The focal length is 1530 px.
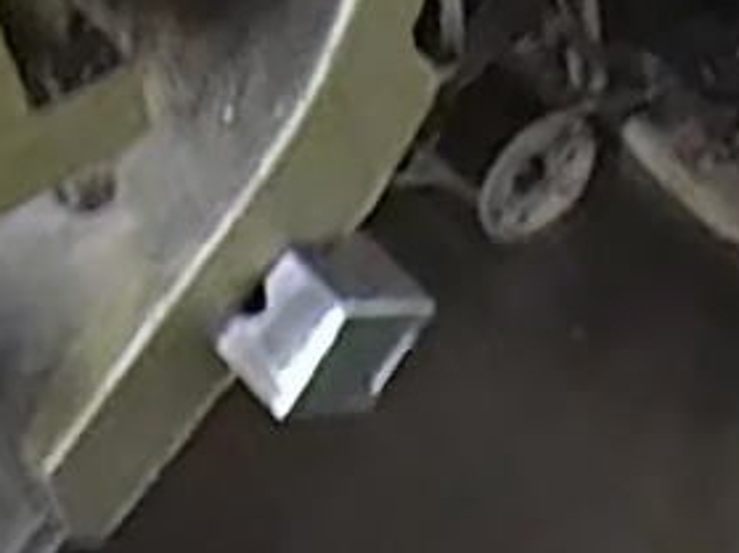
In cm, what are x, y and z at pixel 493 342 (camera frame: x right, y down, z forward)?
(3.7, 2.0, 45.7)

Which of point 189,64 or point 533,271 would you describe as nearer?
point 189,64

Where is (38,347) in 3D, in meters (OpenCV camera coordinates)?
(-0.046, 0.010, 0.223)

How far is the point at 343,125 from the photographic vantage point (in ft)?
0.65

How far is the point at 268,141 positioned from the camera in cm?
19.7

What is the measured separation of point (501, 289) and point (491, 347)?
0.81 inches

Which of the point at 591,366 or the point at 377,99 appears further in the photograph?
the point at 591,366

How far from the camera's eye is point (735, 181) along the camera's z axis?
454 millimetres

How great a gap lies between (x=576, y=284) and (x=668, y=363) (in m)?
0.04

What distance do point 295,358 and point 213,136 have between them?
0.03 metres

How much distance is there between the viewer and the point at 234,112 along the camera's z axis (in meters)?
0.20

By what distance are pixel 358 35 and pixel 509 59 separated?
29.2 centimetres

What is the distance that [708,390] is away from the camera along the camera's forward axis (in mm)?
453

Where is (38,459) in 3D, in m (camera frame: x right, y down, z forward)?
(-0.047, 0.026, 0.223)

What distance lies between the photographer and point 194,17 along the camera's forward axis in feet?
0.67

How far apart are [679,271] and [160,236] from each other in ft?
0.95

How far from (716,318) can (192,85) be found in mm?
293

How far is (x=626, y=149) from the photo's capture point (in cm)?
48.7

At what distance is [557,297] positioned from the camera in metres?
0.47

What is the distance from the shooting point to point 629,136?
0.49 m
